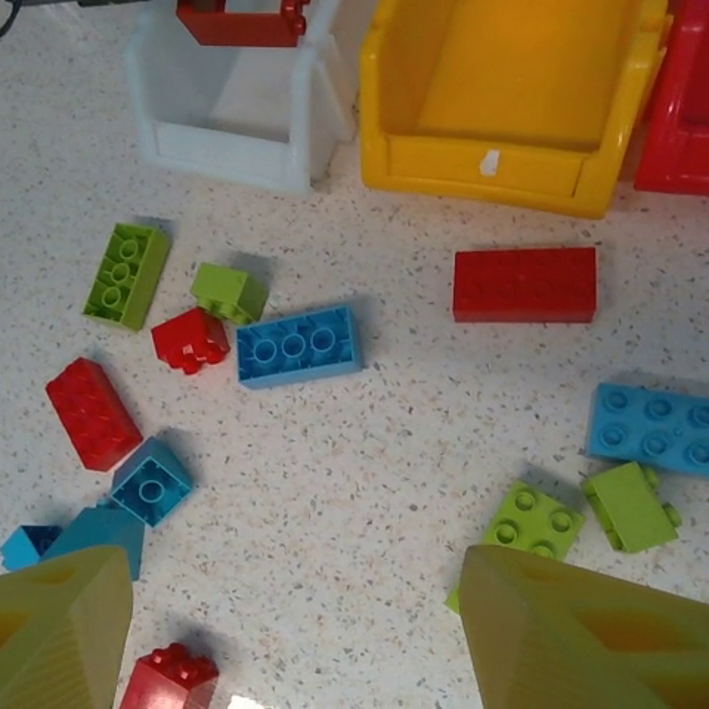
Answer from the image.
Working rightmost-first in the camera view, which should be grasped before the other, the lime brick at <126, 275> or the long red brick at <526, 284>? the long red brick
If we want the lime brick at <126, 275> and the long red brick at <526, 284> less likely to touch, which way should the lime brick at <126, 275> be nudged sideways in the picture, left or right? left
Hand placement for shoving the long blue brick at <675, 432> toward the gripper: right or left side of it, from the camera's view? right
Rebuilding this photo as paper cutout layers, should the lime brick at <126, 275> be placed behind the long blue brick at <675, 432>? yes
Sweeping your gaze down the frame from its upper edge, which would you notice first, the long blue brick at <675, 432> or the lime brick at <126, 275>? the lime brick
